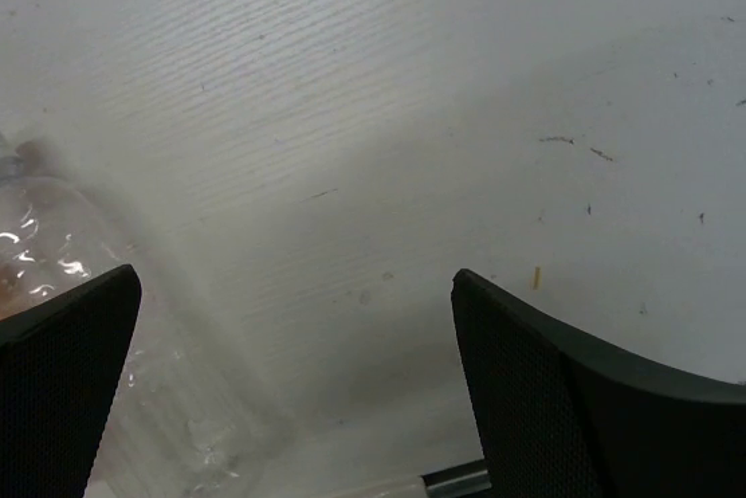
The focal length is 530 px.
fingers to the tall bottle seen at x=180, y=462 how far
The gap is 18.9 centimetres.
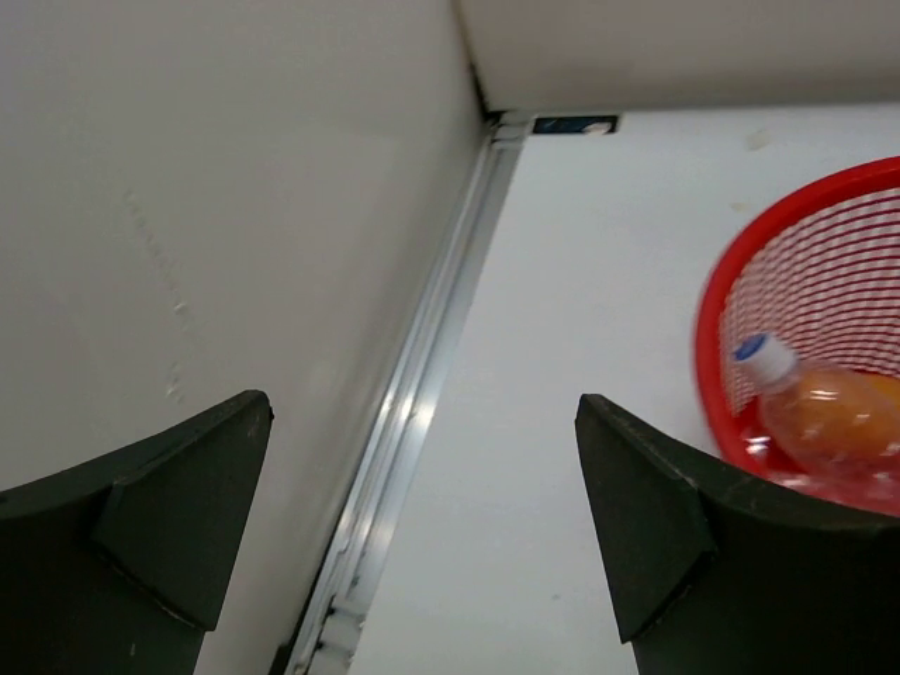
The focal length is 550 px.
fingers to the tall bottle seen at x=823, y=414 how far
The gap is 30.8 centimetres.
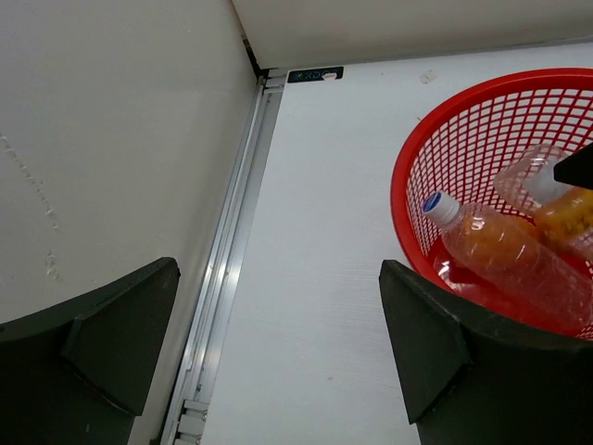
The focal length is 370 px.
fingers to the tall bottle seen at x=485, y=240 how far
The gap is 28.8 centimetres.
